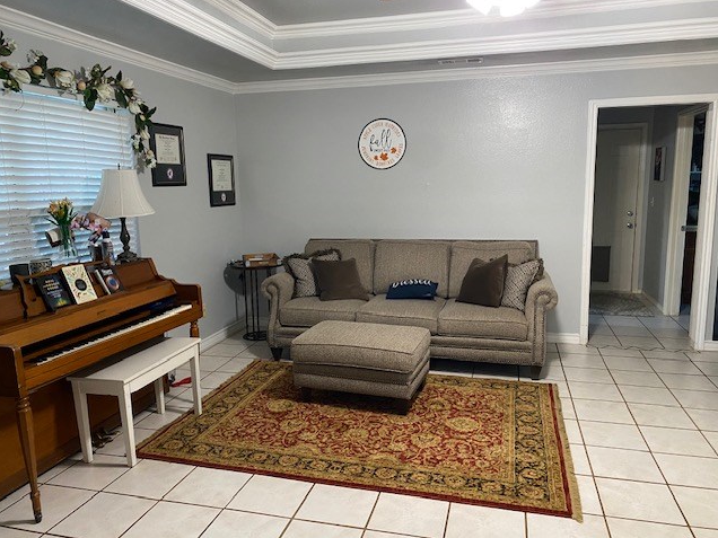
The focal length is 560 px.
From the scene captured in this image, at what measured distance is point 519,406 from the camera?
3.58 metres

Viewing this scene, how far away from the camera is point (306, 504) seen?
8.48 feet

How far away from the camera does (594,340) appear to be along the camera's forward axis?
4.97m

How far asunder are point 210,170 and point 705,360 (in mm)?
4394

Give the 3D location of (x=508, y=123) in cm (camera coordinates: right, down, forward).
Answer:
(127, -124, 476)

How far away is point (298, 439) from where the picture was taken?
10.5ft

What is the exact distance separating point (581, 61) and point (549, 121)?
51cm

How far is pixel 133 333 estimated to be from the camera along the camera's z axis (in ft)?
10.1

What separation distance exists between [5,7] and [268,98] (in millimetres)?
2598

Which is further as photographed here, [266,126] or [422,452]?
[266,126]

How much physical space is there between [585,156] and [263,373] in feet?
10.4

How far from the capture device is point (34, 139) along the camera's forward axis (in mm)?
3239

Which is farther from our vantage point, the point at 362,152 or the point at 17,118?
the point at 362,152

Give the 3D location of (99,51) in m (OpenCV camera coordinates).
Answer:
(-1.70, -1.43, 3.65)

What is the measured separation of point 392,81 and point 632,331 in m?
3.21

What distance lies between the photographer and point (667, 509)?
2.49m

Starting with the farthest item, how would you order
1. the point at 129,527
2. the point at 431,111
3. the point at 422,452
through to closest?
the point at 431,111
the point at 422,452
the point at 129,527

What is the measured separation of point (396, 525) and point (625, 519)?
3.26ft

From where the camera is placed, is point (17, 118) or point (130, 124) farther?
point (130, 124)

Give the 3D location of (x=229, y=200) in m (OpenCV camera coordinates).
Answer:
(-1.23, -0.66, 5.32)

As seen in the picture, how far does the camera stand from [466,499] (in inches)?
102

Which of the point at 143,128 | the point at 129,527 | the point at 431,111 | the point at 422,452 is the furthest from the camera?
the point at 431,111

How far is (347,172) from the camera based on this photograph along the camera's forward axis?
17.1 ft
